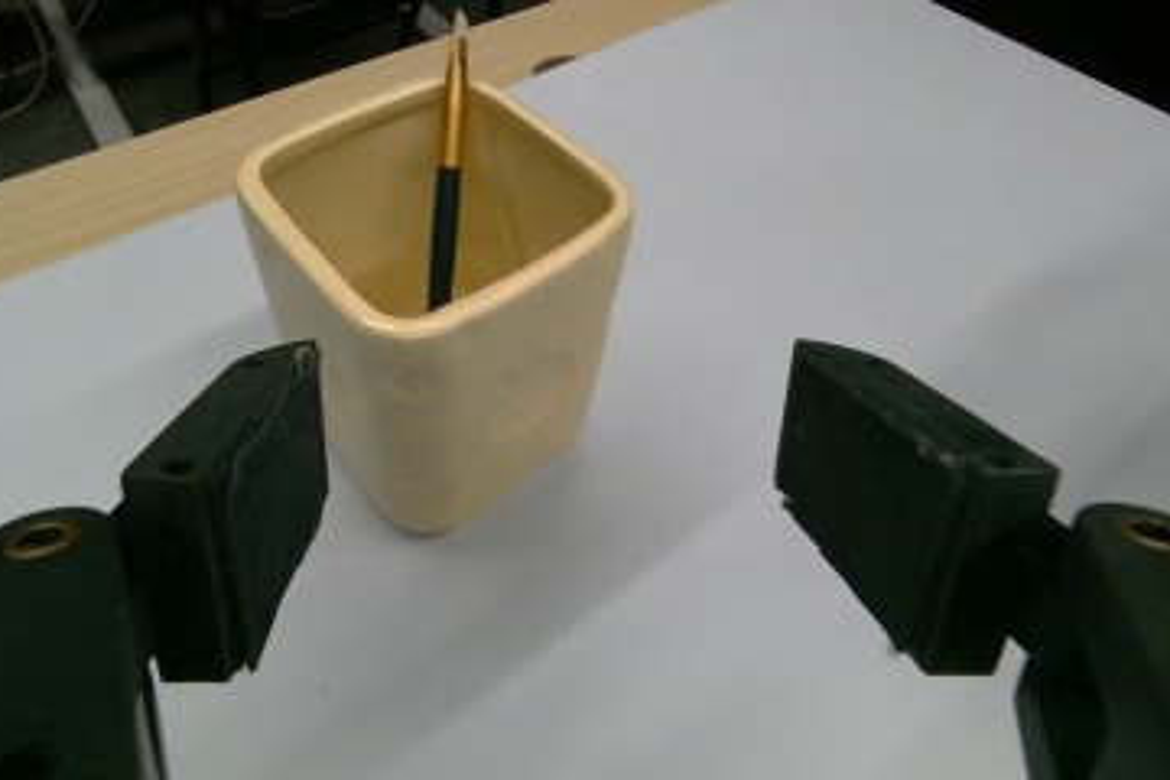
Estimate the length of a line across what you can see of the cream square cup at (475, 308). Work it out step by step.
True size ≈ 12.4 cm
Edges: (379, 97), (544, 460)
Size in pixels = sqrt((544 - 379)^2 + (460 - 97)^2) = 399 px
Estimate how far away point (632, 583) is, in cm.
23.6
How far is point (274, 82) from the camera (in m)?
1.49
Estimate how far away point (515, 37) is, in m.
0.47
